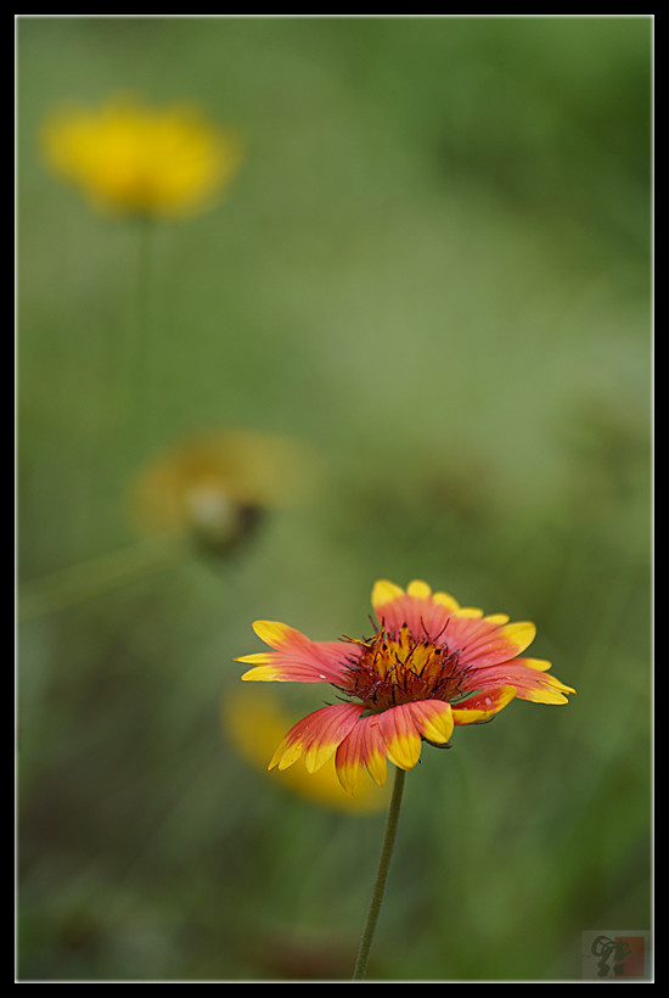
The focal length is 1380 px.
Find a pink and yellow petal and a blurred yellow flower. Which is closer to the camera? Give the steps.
Pink and yellow petal: at (296, 656), depth ≈ 23.1 cm
Blurred yellow flower: at (142, 156), depth ≈ 43.7 cm
Compare the depths: 23.1 < 43.7
Closer to the camera: pink and yellow petal
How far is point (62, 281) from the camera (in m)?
0.504
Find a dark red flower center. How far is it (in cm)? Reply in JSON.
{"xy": [403, 671], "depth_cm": 22.9}
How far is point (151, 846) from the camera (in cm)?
38.5
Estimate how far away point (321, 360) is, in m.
0.550
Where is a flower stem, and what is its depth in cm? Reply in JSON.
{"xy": [380, 878], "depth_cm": 20.7}
